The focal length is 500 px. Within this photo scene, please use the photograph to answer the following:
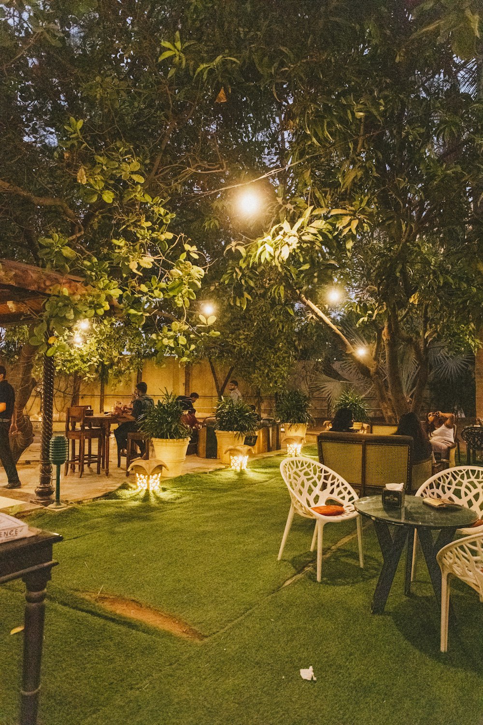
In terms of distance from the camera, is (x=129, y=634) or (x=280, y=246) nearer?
(x=129, y=634)

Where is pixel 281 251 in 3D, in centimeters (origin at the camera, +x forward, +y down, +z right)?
(393, -88, 32)

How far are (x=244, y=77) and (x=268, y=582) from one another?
16.8 ft

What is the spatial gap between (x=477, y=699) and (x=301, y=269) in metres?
3.56

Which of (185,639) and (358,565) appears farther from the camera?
(358,565)

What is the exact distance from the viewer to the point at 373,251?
24.8 ft

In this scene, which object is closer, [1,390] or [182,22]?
[182,22]

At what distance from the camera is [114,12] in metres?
5.71

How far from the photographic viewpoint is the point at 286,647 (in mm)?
2705

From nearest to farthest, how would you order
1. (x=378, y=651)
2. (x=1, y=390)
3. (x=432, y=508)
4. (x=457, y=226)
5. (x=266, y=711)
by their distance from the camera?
(x=266, y=711) < (x=378, y=651) < (x=432, y=508) < (x=457, y=226) < (x=1, y=390)

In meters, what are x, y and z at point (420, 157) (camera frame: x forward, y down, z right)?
(4.44, -1.83, 1.60)

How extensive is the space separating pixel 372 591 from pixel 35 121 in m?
6.36

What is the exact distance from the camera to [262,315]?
10.0m

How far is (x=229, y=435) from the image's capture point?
30.0 feet

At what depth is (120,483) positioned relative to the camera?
283 inches

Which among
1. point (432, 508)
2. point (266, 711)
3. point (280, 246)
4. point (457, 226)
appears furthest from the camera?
point (457, 226)

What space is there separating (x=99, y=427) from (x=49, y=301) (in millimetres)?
6118

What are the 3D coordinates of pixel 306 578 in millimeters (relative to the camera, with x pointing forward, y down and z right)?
(3721, 1620, 491)

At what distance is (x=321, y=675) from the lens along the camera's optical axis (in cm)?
245

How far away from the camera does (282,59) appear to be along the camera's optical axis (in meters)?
4.18

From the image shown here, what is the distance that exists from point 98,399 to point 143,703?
47.9 ft

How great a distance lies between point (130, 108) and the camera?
18.6ft

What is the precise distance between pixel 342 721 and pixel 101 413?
14.8m
